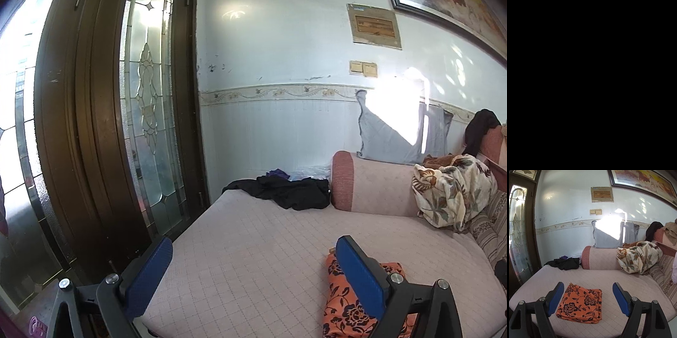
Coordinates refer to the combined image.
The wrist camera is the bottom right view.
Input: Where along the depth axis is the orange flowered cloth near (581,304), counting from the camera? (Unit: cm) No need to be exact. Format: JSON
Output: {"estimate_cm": 35}
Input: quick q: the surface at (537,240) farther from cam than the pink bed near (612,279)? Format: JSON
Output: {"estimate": true}
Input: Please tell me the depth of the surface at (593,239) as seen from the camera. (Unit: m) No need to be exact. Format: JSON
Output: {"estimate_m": 1.12}
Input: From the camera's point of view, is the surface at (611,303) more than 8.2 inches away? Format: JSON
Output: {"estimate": true}
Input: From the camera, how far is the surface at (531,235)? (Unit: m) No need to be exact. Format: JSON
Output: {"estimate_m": 0.98}
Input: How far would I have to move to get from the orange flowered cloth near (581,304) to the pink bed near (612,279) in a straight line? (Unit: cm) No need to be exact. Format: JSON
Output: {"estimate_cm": 39}
